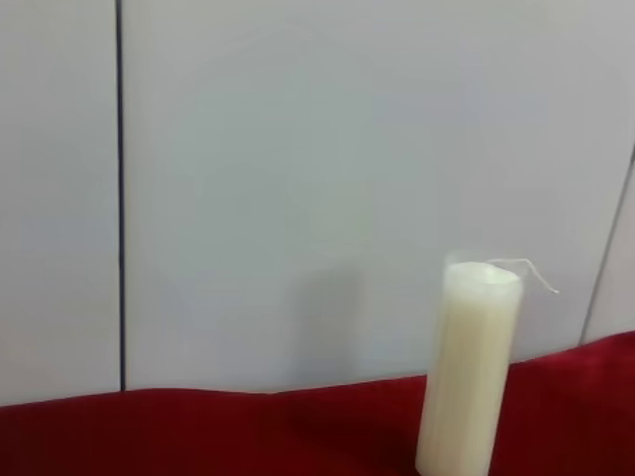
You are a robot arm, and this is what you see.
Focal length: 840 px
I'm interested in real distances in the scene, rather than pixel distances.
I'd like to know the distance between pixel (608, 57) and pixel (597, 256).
My estimate is 17.1 cm.
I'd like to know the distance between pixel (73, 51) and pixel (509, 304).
My estimate is 29.6 cm.
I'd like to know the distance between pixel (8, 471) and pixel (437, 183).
My estimate is 35.0 cm.
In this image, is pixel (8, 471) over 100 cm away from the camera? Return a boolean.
False
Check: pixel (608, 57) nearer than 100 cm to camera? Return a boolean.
True
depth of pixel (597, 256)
70.4 cm.
